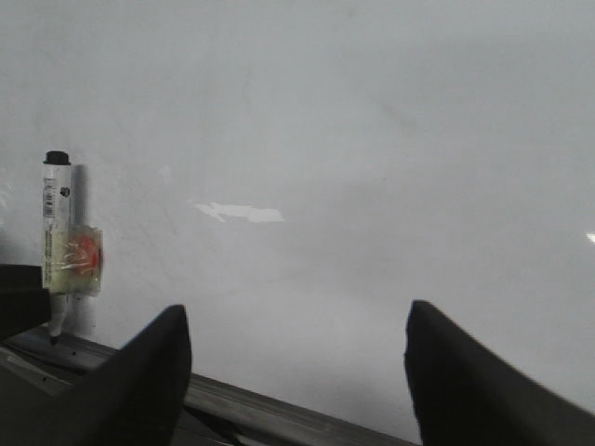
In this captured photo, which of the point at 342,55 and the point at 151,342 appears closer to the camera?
the point at 151,342

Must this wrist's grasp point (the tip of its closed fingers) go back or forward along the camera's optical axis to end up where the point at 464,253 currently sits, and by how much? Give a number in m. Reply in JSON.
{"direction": "forward", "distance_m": 0.095}

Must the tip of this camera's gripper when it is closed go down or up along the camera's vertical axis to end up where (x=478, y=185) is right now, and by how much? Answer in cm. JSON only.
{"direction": "up", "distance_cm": 4.4}

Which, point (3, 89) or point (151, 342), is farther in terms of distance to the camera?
point (3, 89)

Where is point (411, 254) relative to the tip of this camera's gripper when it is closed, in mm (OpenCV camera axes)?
(53, -12, 107)

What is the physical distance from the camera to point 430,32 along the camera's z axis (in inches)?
8.15

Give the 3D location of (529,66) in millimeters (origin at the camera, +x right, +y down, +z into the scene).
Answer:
(95, -61, 192)

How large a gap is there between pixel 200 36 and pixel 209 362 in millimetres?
196

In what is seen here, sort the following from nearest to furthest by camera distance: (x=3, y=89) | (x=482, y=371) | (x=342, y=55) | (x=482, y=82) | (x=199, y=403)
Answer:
(x=482, y=371) < (x=482, y=82) < (x=342, y=55) < (x=199, y=403) < (x=3, y=89)

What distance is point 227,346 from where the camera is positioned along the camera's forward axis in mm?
280

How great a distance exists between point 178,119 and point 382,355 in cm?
18.0

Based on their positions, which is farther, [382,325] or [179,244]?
[179,244]

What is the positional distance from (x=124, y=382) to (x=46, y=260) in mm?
257

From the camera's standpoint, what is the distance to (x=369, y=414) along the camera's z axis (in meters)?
0.239

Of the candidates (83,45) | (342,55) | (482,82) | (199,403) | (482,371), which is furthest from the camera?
(83,45)

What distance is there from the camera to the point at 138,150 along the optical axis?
0.294 meters

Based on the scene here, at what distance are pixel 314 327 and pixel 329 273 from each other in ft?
0.108

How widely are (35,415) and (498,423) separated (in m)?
0.068

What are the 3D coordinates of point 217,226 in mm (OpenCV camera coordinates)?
(-51, 8, 274)

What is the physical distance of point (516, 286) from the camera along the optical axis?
0.205 m

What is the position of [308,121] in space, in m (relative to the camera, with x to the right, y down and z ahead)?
(0.004, -0.048, 0.239)

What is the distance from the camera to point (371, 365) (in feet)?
0.792

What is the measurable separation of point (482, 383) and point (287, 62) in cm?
19.9

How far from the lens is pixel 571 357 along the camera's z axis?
200 millimetres

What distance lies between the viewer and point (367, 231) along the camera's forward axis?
0.232m

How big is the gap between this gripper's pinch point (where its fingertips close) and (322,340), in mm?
141

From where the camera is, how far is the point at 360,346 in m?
0.242
